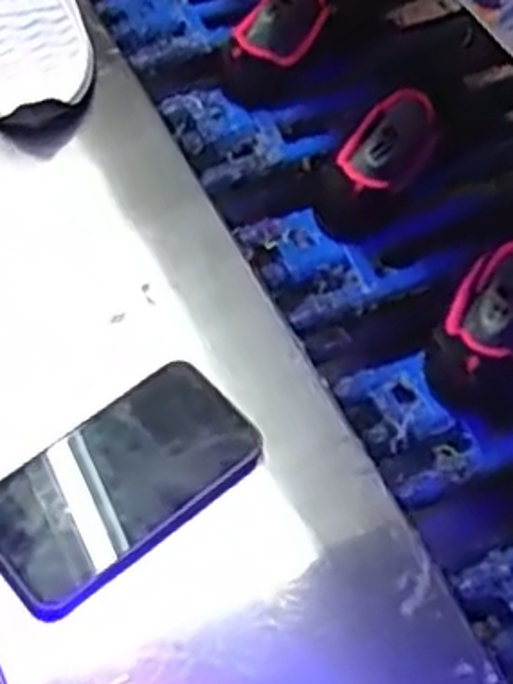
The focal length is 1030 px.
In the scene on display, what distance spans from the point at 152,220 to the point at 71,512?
223 mm

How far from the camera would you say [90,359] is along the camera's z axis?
2.146 feet

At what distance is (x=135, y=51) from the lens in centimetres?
89.0

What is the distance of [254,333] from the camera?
26.59 inches

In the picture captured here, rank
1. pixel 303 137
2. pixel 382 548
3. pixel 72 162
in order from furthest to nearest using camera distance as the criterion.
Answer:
pixel 303 137
pixel 72 162
pixel 382 548

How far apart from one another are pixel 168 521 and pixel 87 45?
0.406 m

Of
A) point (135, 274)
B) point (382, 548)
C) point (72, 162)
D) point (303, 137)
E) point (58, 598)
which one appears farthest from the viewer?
point (303, 137)

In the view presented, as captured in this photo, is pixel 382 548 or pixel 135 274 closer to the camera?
pixel 382 548

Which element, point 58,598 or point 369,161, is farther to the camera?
point 369,161

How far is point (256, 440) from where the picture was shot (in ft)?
2.040

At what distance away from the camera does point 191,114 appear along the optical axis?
2.716 ft

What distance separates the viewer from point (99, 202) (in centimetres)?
71.9

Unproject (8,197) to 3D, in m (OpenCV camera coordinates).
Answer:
(-0.177, -0.103, 0.714)

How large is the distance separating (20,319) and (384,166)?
0.274 meters

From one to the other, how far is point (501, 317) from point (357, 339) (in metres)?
0.349

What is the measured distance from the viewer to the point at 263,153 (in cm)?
82.4

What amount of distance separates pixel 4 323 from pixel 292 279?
21.9 cm

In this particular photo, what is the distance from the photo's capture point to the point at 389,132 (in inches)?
28.98

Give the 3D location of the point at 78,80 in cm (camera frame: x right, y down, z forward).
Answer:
(-13.6, -20.0, 76.4)

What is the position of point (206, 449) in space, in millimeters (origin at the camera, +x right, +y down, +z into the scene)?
(-30, 62, 608)

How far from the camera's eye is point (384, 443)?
2.252 ft

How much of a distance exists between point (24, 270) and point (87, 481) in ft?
0.509

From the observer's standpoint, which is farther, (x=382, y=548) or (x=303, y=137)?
(x=303, y=137)
